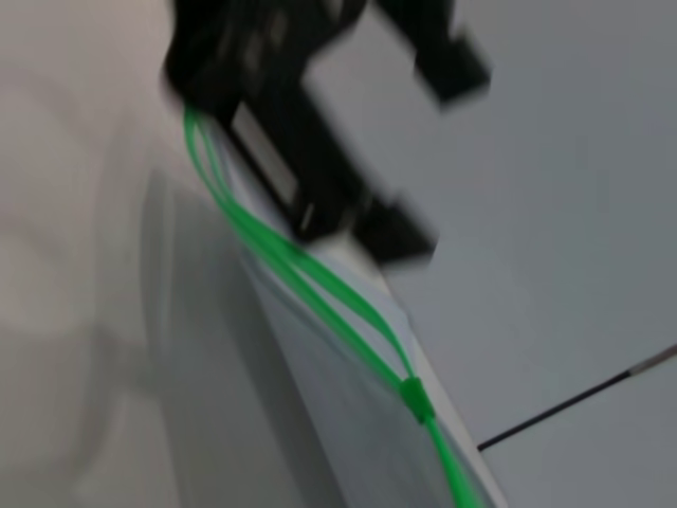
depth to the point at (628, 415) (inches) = 15
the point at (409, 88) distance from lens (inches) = 18
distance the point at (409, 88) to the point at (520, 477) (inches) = 11
